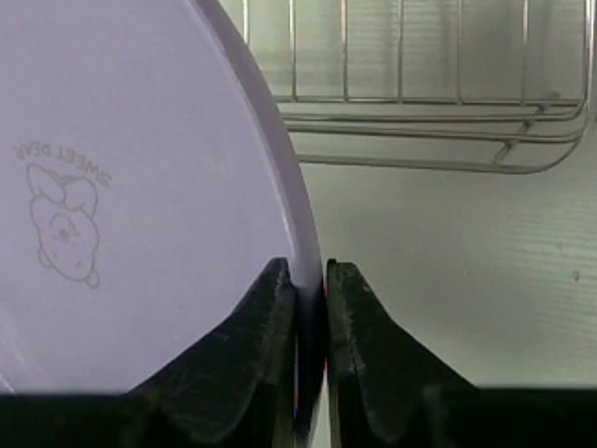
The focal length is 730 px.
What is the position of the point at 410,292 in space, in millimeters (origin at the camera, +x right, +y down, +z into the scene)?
(59, 36, 385)

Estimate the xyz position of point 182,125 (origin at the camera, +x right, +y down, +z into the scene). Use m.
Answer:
(-0.027, -0.023, 0.167)

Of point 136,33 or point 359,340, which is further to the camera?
point 136,33

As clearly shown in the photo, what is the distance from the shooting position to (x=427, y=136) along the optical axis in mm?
362

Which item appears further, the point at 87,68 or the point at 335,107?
the point at 335,107

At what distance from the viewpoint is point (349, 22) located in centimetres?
36.9

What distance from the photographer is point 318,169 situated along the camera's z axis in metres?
0.40

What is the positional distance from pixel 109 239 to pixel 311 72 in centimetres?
21.8

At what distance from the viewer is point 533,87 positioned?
329 millimetres

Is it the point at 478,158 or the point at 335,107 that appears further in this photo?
the point at 335,107

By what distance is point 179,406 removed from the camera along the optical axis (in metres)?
0.08

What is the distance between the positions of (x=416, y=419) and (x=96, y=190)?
171 millimetres

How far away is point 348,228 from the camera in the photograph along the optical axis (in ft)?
1.30

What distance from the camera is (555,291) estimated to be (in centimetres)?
34.4

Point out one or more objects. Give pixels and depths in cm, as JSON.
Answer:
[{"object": "plate", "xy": [45, 138], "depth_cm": 19.8}]

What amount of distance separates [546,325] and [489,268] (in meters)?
0.04

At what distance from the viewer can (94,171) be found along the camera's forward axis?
0.19 m

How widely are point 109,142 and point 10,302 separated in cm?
7.7
